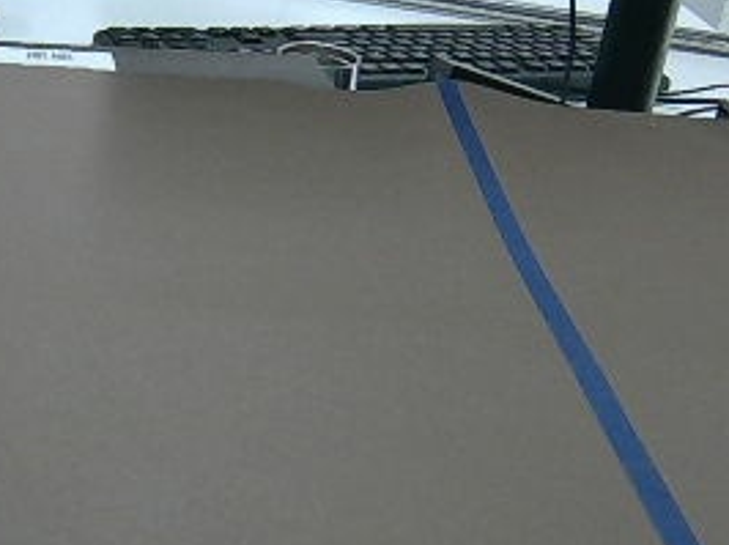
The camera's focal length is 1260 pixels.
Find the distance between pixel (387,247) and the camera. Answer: About 18.9 in.
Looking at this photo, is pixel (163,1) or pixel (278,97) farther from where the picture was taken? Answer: Pixel (163,1) is deeper.
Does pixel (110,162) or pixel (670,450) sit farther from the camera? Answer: It would be pixel (110,162).
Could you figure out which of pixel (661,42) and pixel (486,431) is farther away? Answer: Pixel (661,42) lies farther out.
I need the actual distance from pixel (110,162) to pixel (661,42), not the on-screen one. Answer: ~13.5 in
